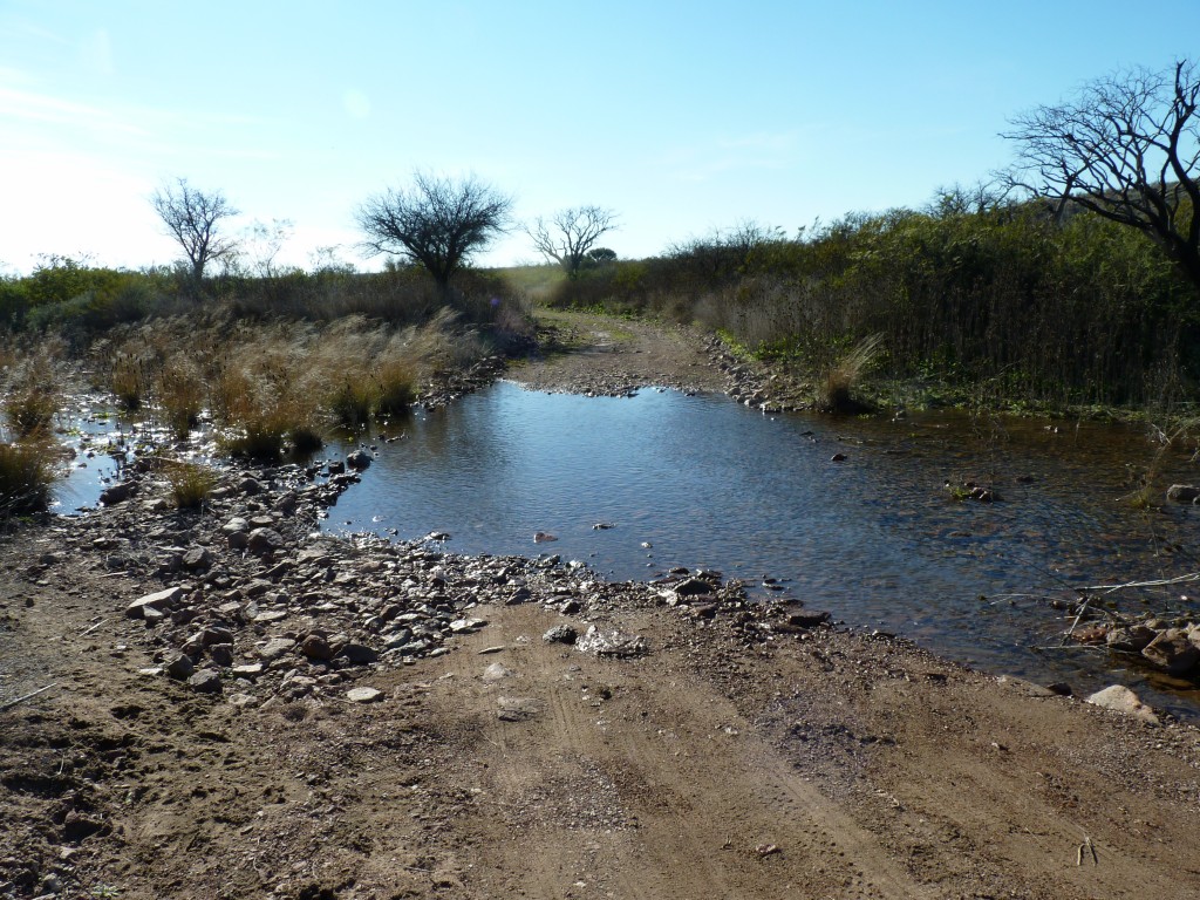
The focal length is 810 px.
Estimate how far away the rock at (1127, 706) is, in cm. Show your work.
Opposite edges: (1087, 698), (1160, 722)
Real size ≈ 39.9 cm
Apparent size = √((1160 − 1087)² + (722 − 698)²) = 77 px
Distance from the camera = focal length × real size ÷ apparent size = 810 × 39.9 ÷ 77 = 419.7 cm
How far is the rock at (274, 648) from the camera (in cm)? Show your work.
Opposite edges: (260, 658), (293, 638)
Real size ≈ 21.6 cm
Apparent size = √((293 − 260)² + (658 − 638)²) = 39 px
Distance from the camera = focal length × real size ÷ apparent size = 810 × 21.6 ÷ 39 = 448.6 cm
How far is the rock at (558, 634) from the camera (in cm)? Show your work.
Opposite edges: (543, 634), (578, 637)
Real size ≈ 21.4 cm
Apparent size = √((578 − 543)² + (637 − 634)²) = 35 px
Distance from the camera = focal length × real size ÷ apparent size = 810 × 21.4 ÷ 35 = 495.3 cm
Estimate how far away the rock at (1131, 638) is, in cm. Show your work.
Opposite edges: (1106, 635), (1157, 635)
Real size ≈ 30.7 cm
Apparent size = 1157 − 1106 = 51 px
Distance from the camera = focal length × real size ÷ apparent size = 810 × 30.7 ÷ 51 = 487.6 cm
